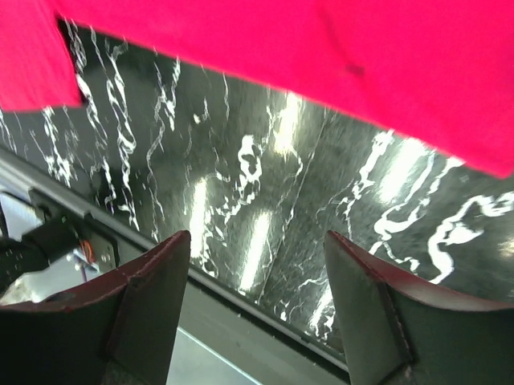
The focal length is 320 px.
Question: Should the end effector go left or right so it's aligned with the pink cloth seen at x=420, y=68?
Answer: The answer is right.

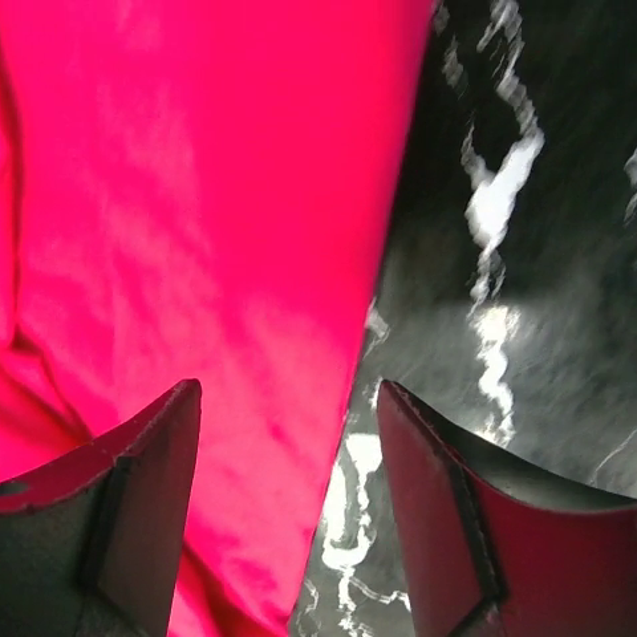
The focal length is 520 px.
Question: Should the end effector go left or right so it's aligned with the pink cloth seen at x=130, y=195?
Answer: The answer is left.

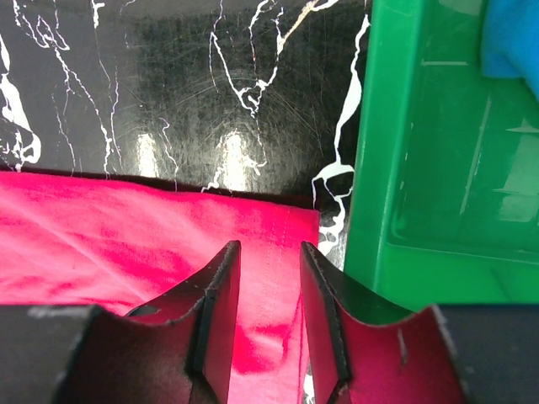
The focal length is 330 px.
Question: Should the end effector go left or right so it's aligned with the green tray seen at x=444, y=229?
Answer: The answer is right.

